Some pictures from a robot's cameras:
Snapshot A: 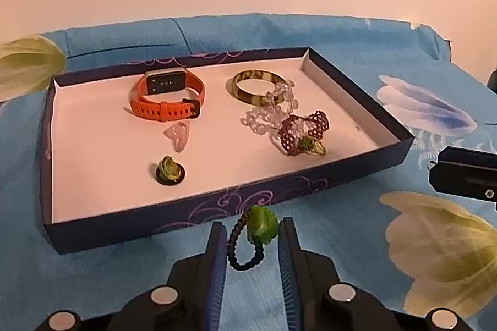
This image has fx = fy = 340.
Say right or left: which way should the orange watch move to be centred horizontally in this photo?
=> Right
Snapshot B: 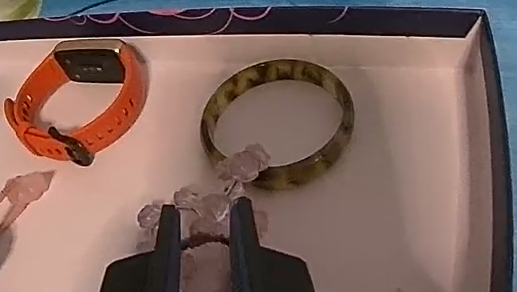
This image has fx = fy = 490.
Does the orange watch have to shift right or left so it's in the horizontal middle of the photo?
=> Right
